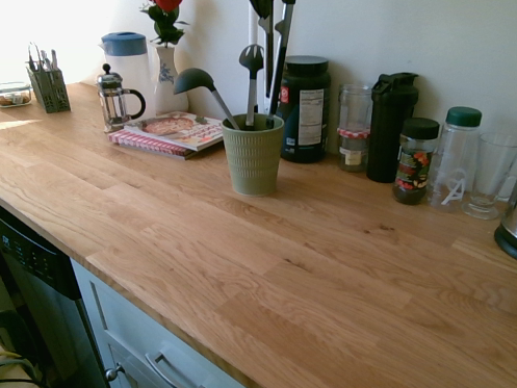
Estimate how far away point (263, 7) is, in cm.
69.7
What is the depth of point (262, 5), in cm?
69.4
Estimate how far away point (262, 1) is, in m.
0.687
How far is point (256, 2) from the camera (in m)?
0.696
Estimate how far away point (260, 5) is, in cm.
69.6
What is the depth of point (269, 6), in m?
0.707
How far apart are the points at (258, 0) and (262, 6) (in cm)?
1.2
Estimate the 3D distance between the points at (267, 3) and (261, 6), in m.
0.012
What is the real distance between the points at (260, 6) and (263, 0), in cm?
1.5
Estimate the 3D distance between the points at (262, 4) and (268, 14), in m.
0.024
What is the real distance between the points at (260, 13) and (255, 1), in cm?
2.0
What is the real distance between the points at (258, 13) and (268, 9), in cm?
1.9
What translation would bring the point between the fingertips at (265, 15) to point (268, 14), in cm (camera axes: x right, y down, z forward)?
0.6, 0.2, -0.8
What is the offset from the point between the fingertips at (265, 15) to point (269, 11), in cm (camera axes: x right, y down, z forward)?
0.7, -0.2, -0.7
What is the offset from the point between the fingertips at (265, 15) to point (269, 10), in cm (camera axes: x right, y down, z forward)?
0.7, -0.3, -0.9
